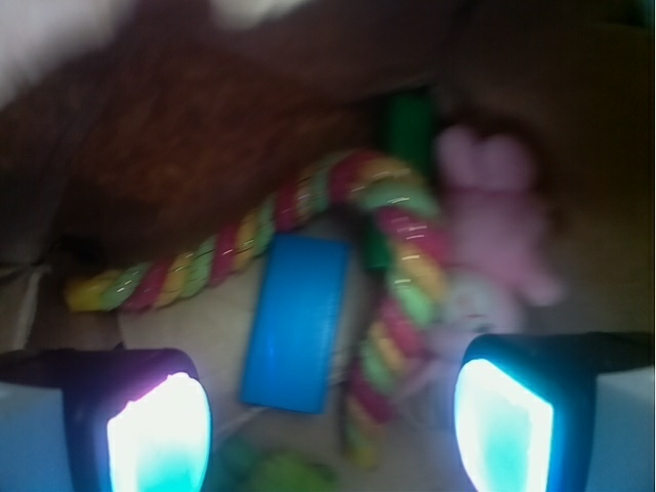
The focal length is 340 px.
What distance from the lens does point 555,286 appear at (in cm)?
11.4

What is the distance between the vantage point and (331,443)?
13.8 centimetres

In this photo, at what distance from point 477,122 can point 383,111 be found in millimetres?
35

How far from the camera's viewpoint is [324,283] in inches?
5.13

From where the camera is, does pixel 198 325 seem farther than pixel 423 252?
Yes

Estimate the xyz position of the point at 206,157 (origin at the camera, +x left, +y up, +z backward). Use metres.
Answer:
(0.042, 0.037, -0.134)

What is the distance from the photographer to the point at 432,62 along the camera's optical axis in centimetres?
11.7

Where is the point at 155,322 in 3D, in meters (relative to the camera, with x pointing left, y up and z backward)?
(0.067, -0.030, -0.142)

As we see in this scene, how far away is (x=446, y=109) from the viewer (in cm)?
12.6

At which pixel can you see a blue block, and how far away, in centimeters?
[298,324], 12.6 centimeters

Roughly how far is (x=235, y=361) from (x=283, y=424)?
0.033 m

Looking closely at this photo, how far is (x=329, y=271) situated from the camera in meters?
0.132

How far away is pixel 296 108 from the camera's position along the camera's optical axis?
12.9 centimetres

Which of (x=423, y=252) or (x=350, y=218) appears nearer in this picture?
(x=423, y=252)

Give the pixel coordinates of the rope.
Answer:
(395, 195)

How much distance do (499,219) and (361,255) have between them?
0.053m

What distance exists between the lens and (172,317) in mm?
143

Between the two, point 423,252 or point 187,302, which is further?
point 187,302

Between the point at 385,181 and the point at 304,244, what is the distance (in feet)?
0.138
